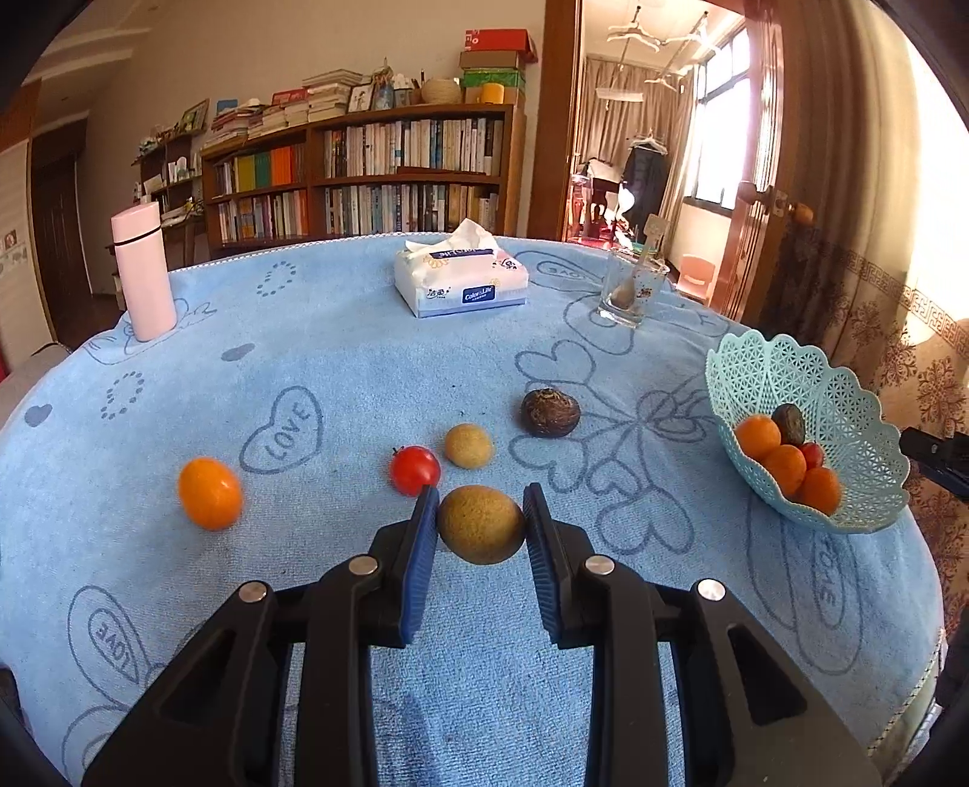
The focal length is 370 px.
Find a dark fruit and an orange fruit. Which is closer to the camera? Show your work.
Dark fruit: at (550, 413), depth ≈ 23.3 cm
Orange fruit: at (210, 490), depth ≈ 15.0 cm
Depths: 15.0 < 23.3
Closer to the camera: orange fruit
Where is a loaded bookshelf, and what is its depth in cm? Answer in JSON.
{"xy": [418, 167], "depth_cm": 115.7}
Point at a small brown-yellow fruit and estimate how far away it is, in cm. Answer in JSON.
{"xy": [479, 523], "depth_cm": 10.5}
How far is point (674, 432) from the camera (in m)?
0.25
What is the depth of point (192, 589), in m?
0.13
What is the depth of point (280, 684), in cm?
4.8
